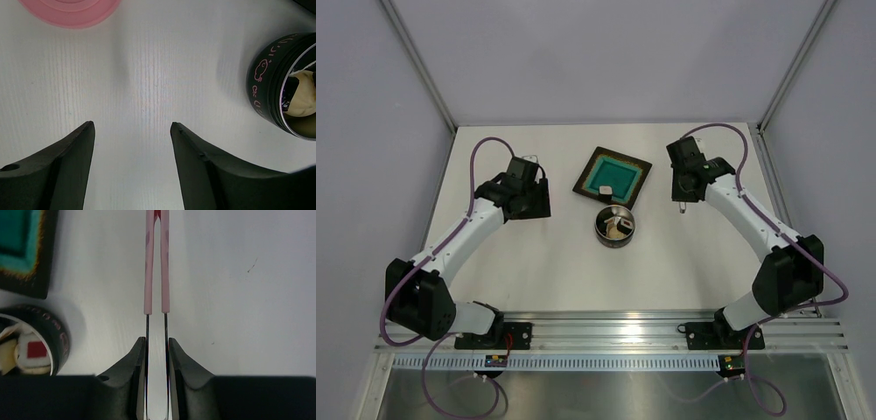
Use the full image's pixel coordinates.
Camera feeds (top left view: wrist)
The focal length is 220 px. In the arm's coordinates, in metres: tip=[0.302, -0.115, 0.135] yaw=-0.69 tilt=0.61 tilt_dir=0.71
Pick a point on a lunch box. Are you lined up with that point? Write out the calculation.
Lunch box: pixel (271, 89)
Where the gripper would land if it went straight down: (123, 89)
Gap right in the picture ≈ 0.157 m
Gap up in the picture ≈ 0.009 m
Picture right, in the arm's axes = (cos(yaw), sin(yaw)) = (cos(-0.69), sin(-0.69)) = (0.771, -0.637)
Picture up, in the arm's axes = (-sin(yaw), cos(yaw)) = (0.637, 0.771)
Move = gap right × picture right + gap up × picture up = 0.157 × (0.771, -0.637) + 0.009 × (0.637, 0.771) = (0.127, -0.093) m
Target = tip + move = (0.302, -0.115) + (0.127, -0.093) = (0.429, -0.208) m
Length of the move = √(0.127² + (-0.093)²) = 0.157 m
Lined up (within 0.02 m)? 0.157 ≥ 0.02, so no
